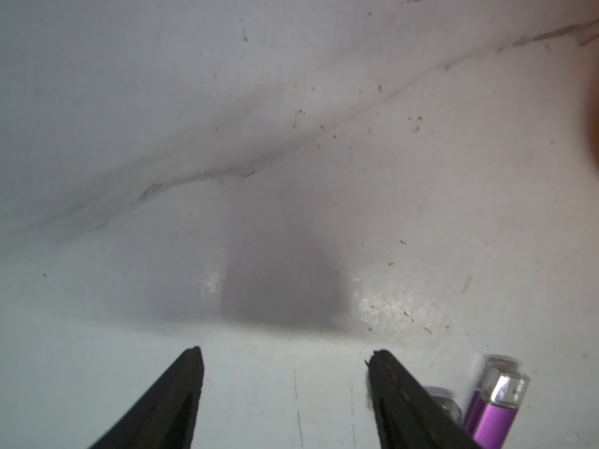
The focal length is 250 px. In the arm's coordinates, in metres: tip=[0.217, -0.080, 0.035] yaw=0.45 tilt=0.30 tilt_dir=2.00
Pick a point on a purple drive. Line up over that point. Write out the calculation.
Purple drive: at (491, 412)
Going straight down, the gripper lands at: (289, 329)
Error right in the picture ≈ 0.094 m
Error up in the picture ≈ -0.036 m
Picture right, in the arm's axes = (cos(yaw), sin(yaw)) = (cos(0.45), sin(0.45)) = (0.900, 0.435)
Picture up, in the arm's axes = (-sin(yaw), cos(yaw)) = (-0.435, 0.900)
Move = error right × picture right + error up × picture up = 0.094 × (0.900, 0.435) + (-0.036) × (-0.435, 0.900) = (0.100, 0.008) m
Target = tip + move = (0.217, -0.080) + (0.100, 0.008) = (0.317, -0.072) m
Length of the move = √(0.100² + 0.008²) = 0.100 m
Lined up to begin with (within 0.02 m)? 0.100 ≥ 0.02, so no
